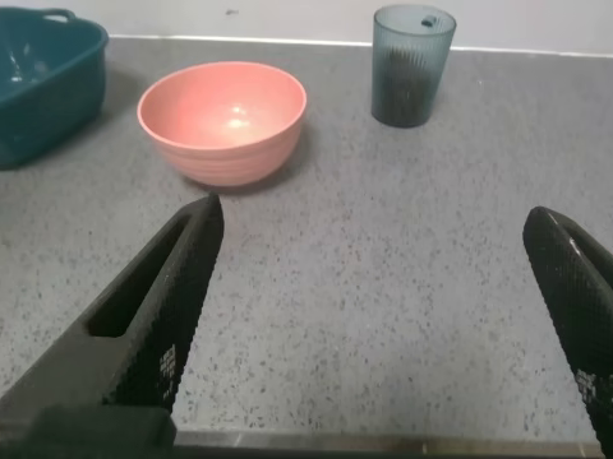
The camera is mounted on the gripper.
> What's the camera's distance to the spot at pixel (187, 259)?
About 9.8 centimetres from the camera.
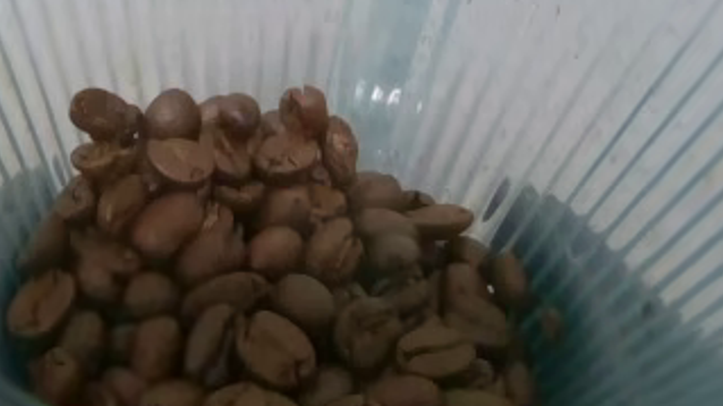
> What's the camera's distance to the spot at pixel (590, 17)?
About 13.0 centimetres from the camera.
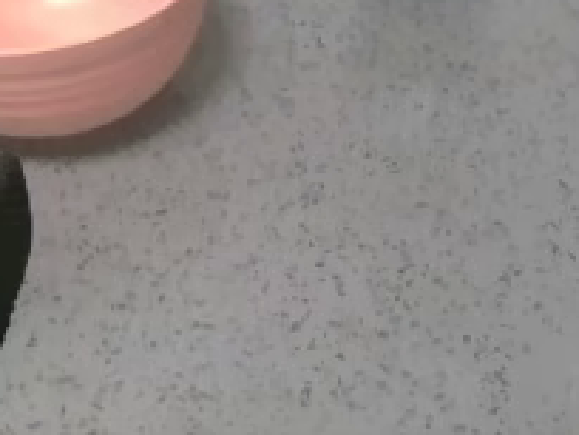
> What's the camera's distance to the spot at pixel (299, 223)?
About 36.2 centimetres from the camera.
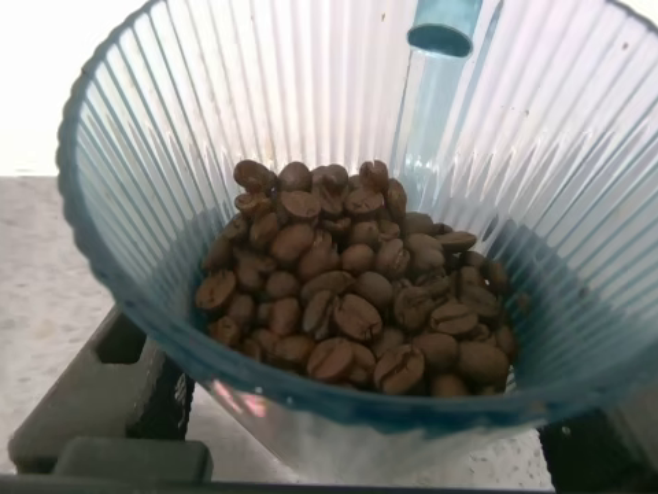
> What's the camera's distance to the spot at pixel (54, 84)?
About 30.8 centimetres from the camera.
